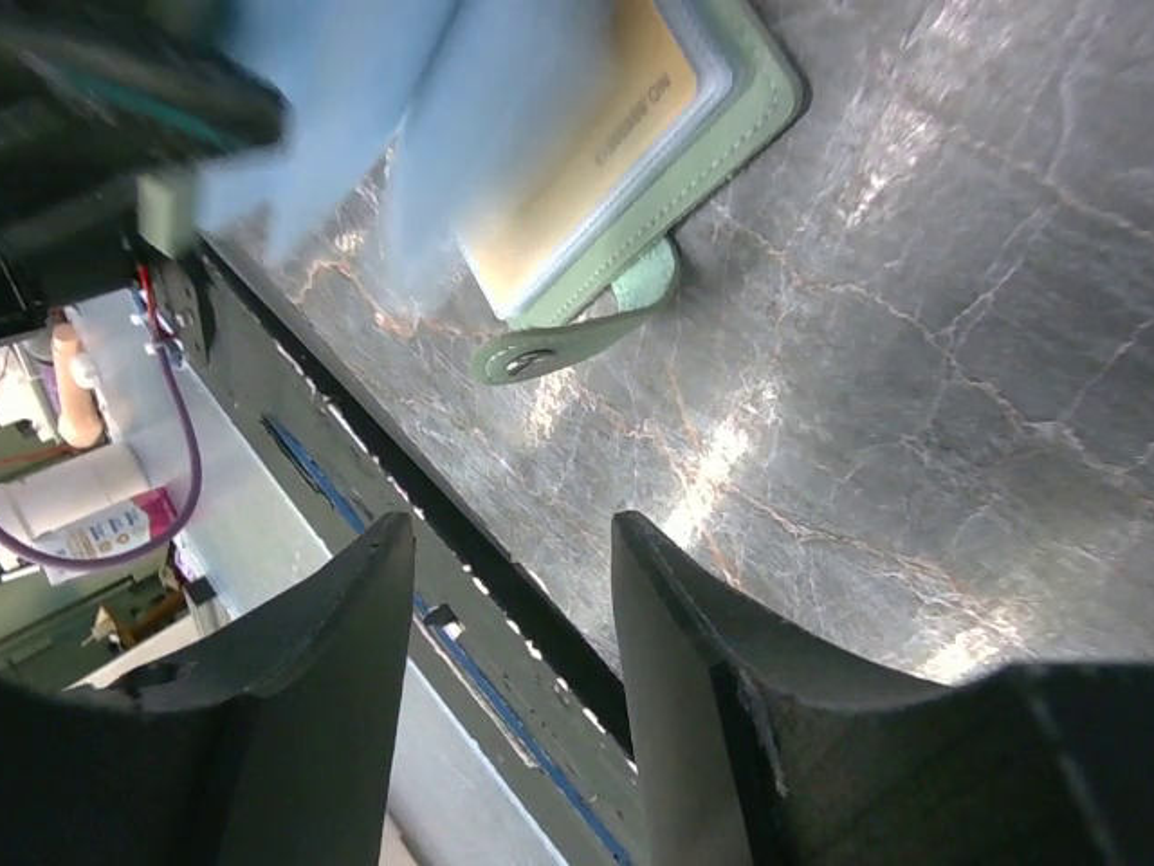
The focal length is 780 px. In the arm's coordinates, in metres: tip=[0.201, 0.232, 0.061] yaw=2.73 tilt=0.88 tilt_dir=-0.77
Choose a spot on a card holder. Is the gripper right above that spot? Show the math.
Card holder: pixel (615, 257)
Where the gripper would land: (698, 416)
Offset right in the image ≈ -0.028 m
Offset up in the image ≈ 0.031 m
Image right, in the arm's axes = (cos(yaw), sin(yaw)) = (cos(2.73), sin(2.73)) = (-0.916, 0.400)
Image up, in the arm's axes = (-sin(yaw), cos(yaw)) = (-0.400, -0.916)
Move = offset right · image right + offset up · image up = -0.028 · (-0.916, 0.400) + 0.031 · (-0.400, -0.916) = (0.013, -0.040) m
Target = tip + move = (0.201, 0.232) + (0.013, -0.040) = (0.214, 0.192) m
Distance to move = √(0.013² + (-0.040)²) = 0.042 m
Lined up (within 0.02 m)? 0.042 ≥ 0.02, so no
